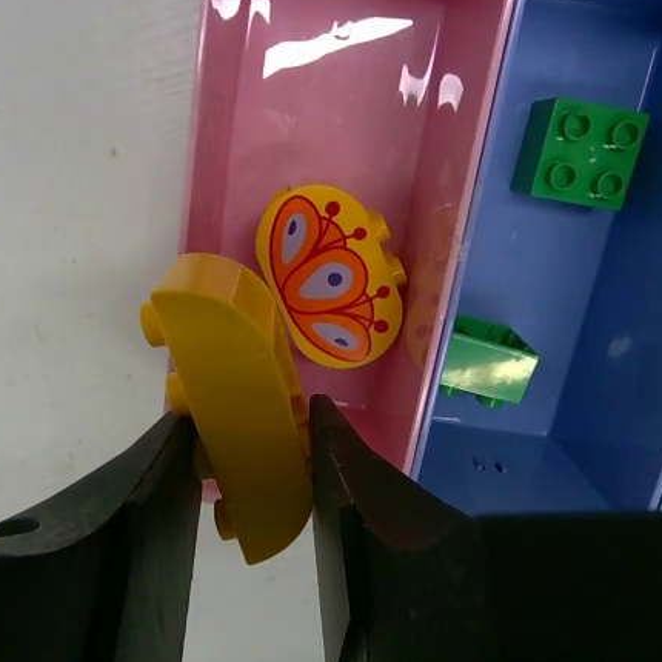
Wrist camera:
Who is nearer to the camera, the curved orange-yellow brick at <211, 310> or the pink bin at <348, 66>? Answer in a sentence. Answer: It's the curved orange-yellow brick.
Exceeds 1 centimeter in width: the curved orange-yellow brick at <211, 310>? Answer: Yes
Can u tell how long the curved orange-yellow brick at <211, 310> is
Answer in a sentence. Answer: I'd guess 6.6 centimeters.
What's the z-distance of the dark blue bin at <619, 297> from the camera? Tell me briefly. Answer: Looks like 21.0 centimeters.
